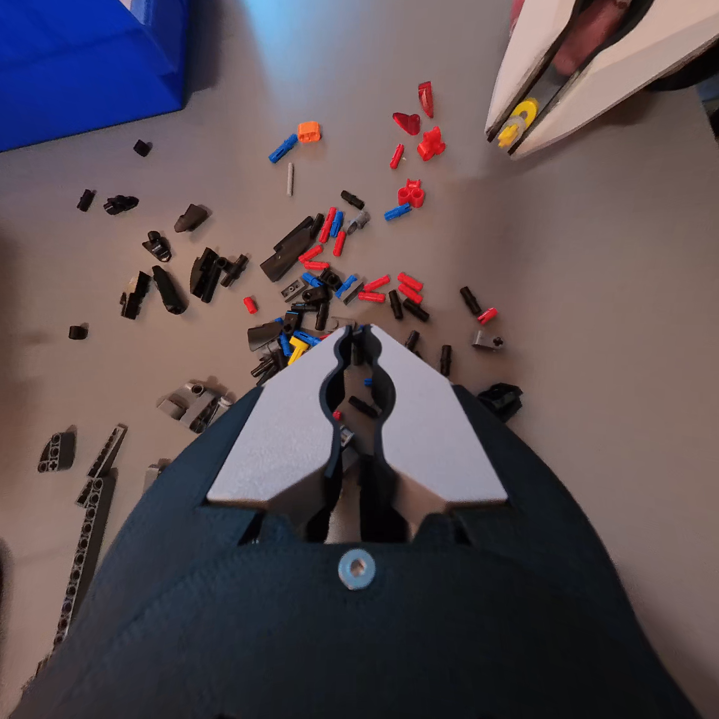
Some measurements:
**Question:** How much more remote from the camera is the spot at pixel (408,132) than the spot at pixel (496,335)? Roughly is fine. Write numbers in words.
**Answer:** Three centimetres.

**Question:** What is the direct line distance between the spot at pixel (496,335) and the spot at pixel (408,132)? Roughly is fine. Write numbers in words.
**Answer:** Fourteen centimetres.

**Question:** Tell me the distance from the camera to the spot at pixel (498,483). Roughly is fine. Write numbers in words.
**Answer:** Seven centimetres.

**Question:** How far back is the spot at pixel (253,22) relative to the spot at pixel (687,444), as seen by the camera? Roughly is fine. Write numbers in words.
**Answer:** Ten centimetres.

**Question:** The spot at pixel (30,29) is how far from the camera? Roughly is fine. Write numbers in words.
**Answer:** Seventeen centimetres.

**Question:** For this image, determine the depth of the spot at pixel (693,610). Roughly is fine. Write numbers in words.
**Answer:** Thirteen centimetres.

